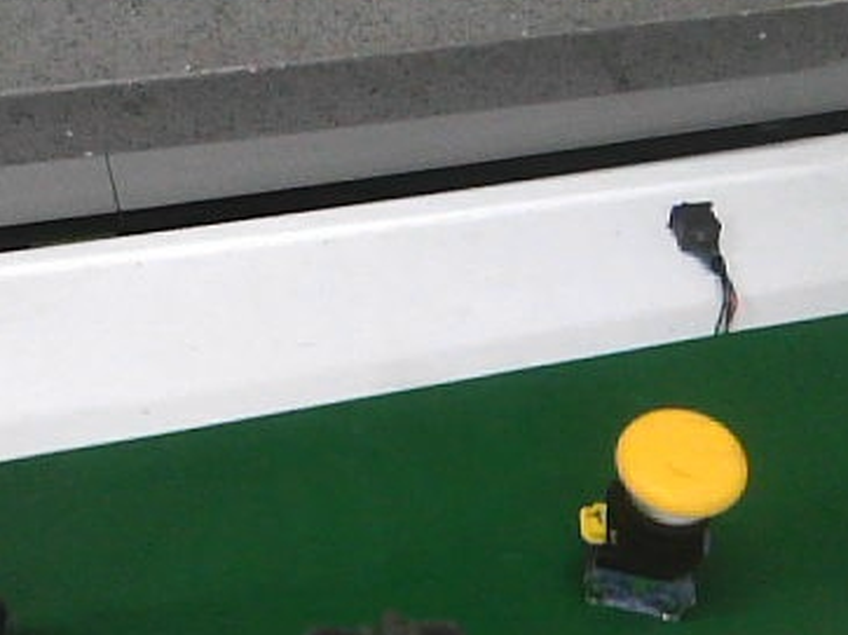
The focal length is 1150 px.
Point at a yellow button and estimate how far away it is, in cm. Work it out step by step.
Location: (682, 465)
Endpoints: (617, 463), (746, 463)
Apparent size = 746 - 617 = 129 px
Real size ≈ 3.7 cm
Distance from the camera = focal length × real size / apparent size = 1150 × 3.7 / 129 = 33.0 cm
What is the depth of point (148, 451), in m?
0.424
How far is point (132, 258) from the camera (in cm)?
57.9
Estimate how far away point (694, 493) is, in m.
0.337
